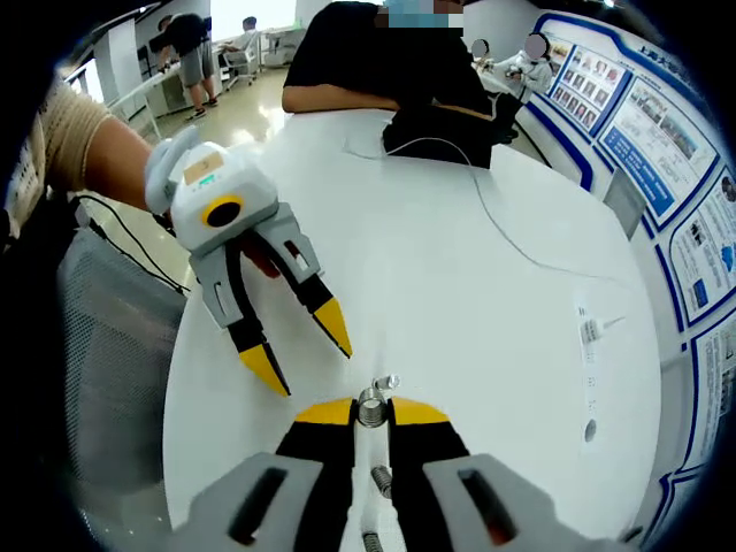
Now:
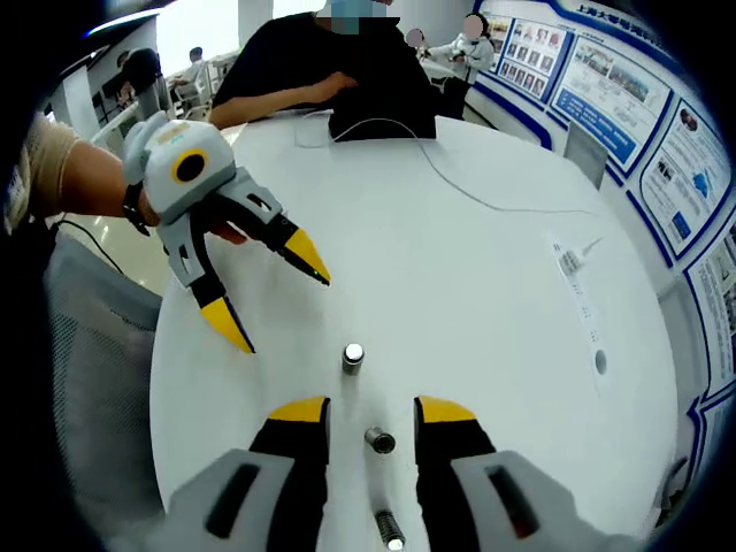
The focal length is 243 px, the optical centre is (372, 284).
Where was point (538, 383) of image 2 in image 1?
[530, 444]
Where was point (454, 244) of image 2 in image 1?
[489, 299]
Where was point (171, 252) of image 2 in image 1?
[204, 285]
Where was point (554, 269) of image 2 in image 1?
[574, 335]
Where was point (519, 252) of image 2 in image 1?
[546, 314]
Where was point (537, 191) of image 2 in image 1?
[576, 245]
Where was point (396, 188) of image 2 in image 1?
[443, 224]
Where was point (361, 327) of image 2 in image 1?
[387, 373]
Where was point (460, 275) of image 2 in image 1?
[488, 333]
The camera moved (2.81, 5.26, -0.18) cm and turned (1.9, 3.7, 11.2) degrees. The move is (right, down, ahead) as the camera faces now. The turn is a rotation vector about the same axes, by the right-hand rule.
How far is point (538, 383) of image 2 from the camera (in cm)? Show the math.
In image 1: (530, 444)
Lens distortion: too large to triangulate
Estimated depth ≈ 21.6 cm
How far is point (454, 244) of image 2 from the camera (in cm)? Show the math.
In image 1: (489, 299)
Lens distortion: too large to triangulate
Estimated depth ≈ 30.0 cm
